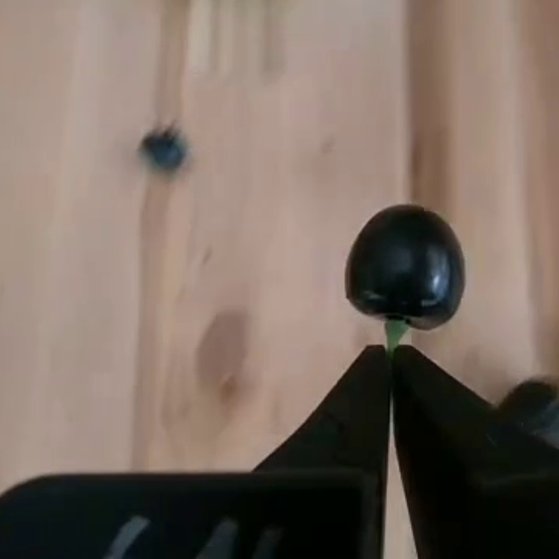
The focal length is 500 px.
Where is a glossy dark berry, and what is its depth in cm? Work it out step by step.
Pixel: (404, 272)
Edge pixels: (352, 249), (463, 279)
Span in the image = sqrt((463 - 352)^2 + (279 - 249)^2) = 115 px
True span ≈ 2.5 cm
Distance = focal length * true span / span in the image = 500 * 2.5 / 115 = 10.9 cm
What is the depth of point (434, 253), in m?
0.106
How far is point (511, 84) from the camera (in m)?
0.197
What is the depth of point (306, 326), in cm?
17.1
